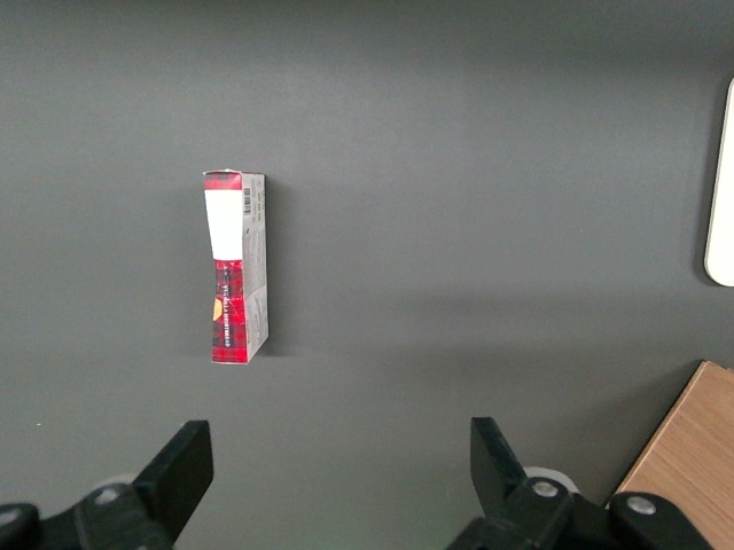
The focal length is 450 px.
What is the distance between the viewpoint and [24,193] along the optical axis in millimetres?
541

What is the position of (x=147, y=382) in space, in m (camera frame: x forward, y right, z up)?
(0.593, -0.299, -0.136)

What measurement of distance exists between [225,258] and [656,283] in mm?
530

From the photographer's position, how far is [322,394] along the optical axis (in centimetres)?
59.8

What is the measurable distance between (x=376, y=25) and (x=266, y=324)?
378 millimetres

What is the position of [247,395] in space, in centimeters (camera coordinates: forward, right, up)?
(59.9, -16.6, -15.5)

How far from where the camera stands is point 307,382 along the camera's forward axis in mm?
595

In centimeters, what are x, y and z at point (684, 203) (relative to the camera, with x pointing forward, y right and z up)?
(54.9, 39.0, 9.7)

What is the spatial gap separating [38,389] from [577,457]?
2.447 ft

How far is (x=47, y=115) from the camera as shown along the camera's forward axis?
1.718ft

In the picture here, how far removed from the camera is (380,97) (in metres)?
0.520

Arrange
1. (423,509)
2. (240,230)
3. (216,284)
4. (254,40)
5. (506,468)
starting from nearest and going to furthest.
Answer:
(506,468) < (240,230) < (254,40) < (216,284) < (423,509)

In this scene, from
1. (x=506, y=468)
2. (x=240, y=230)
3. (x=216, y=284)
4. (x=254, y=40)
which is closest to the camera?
(x=506, y=468)

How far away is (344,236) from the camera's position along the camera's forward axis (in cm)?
55.5

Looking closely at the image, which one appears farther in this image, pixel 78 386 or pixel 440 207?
pixel 78 386

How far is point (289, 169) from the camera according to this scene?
53.6 centimetres

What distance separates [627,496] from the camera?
95 millimetres

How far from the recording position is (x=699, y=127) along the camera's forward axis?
1.740 ft

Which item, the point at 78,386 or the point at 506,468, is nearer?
the point at 506,468

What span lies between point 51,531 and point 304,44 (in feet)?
1.731

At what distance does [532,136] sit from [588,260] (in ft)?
0.562

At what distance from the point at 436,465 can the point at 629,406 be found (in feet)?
0.903

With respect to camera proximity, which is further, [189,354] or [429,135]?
[189,354]
